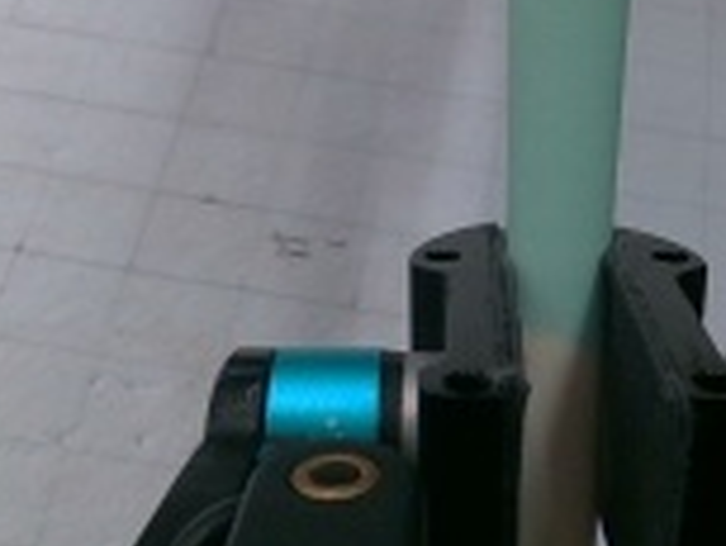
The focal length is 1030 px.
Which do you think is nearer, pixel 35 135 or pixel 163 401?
pixel 163 401

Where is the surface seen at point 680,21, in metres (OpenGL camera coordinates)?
(0.080, 0.063, -0.251)

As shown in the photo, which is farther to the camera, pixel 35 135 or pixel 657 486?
pixel 35 135

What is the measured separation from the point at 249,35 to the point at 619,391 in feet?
0.579

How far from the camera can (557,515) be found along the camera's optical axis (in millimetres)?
98

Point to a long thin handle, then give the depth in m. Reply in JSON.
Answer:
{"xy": [571, 2], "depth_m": 0.091}

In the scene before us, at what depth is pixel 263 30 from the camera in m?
0.247

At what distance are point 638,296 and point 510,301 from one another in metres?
0.012

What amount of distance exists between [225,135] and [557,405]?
14.9 centimetres

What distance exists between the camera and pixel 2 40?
24.5cm

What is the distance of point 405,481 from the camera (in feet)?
0.226

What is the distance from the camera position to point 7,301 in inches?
8.35

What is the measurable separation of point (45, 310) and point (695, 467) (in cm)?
16.3

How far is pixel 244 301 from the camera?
21.2cm

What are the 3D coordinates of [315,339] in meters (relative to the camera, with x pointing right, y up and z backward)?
(-0.009, -0.013, -0.208)

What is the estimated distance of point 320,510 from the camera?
0.067 m

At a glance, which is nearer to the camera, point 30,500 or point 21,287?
point 30,500

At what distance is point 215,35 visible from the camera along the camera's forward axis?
247 mm

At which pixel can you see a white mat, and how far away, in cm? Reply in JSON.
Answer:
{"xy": [35, 54], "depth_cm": 24.3}
